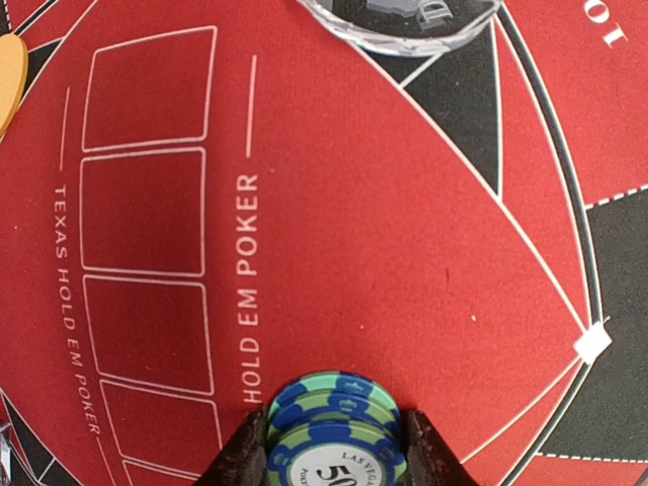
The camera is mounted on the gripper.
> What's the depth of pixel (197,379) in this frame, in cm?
About 9.3cm
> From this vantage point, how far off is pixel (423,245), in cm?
About 8.6cm
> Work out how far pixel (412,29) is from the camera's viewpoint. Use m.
About 0.073m
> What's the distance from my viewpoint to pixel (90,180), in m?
About 0.086m
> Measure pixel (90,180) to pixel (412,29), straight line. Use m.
About 0.102m
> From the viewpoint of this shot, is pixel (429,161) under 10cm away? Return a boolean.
True
